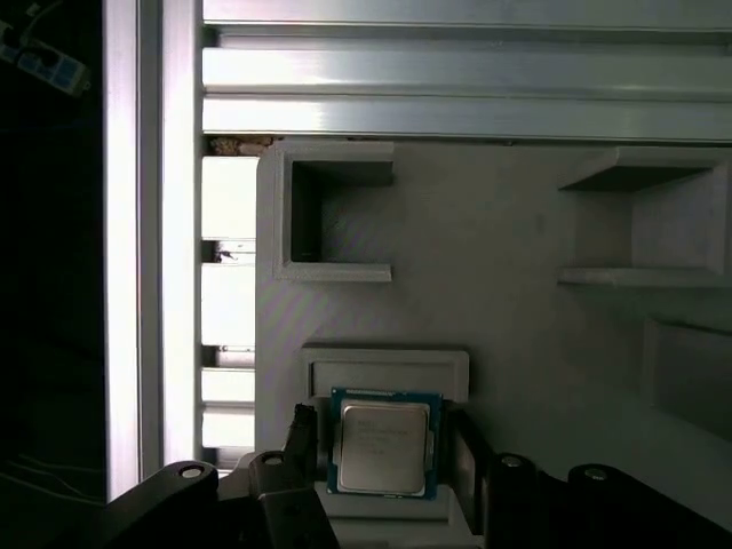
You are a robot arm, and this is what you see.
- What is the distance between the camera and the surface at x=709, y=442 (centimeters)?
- Roughly 16.4 centimeters.
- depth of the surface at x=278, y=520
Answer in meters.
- Roughly 0.081 meters.
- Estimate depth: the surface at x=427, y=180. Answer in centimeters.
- Roughly 16.2 centimeters.
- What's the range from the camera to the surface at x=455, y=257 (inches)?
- Roughly 6.4 inches.
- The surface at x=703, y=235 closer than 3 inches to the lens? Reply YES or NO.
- NO.
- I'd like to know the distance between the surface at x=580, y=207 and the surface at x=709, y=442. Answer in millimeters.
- Roughly 99 millimeters.
